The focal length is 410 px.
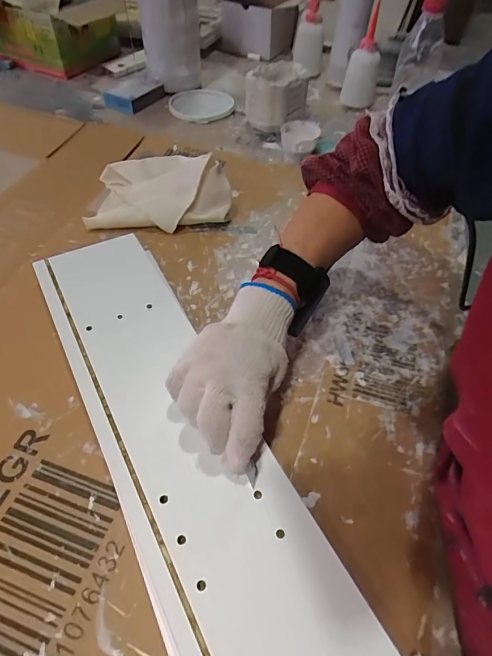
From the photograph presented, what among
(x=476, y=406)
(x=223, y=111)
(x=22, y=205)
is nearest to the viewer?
(x=476, y=406)

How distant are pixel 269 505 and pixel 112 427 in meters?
0.146

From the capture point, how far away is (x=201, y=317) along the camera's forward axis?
45.8 cm

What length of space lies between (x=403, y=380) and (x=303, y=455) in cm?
13.4

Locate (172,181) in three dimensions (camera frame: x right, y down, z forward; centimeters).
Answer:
(-9.6, -19.0, 53.5)

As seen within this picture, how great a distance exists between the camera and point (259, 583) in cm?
28.0

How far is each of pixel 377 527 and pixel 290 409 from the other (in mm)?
121

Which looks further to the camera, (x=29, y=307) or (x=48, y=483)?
(x=29, y=307)

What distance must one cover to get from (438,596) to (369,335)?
240 mm

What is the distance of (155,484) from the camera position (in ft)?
1.044

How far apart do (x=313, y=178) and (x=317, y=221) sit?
0.171ft

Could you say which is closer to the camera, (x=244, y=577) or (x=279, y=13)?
(x=244, y=577)

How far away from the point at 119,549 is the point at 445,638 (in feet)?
0.794

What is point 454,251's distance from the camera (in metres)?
0.547

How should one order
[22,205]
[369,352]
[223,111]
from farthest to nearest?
[223,111], [22,205], [369,352]

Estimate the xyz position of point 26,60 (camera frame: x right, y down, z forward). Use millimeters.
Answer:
(-446, -544, 834)

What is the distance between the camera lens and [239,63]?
0.924m

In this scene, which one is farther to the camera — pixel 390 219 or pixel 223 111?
pixel 223 111

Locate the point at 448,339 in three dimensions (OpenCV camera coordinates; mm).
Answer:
(223, 12, 450)

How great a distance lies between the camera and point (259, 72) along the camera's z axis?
27.99 inches

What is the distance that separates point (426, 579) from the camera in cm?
30.7

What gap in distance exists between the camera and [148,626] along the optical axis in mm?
280

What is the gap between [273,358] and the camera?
1.068 feet
